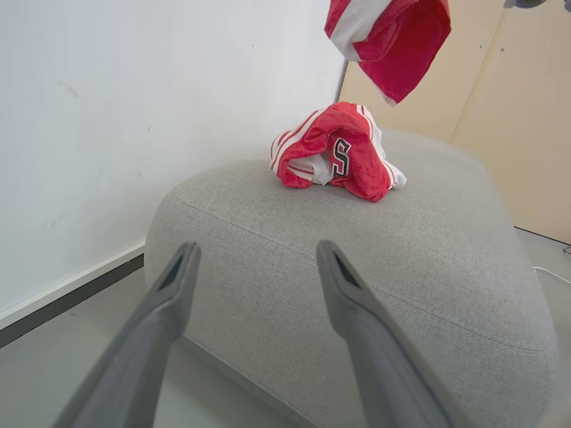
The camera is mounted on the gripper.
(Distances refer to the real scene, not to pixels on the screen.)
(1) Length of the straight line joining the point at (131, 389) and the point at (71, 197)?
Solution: 57.3 centimeters
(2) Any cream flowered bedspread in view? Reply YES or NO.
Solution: NO
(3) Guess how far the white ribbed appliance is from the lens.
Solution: Not in the image
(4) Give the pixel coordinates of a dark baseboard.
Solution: (22, 324)
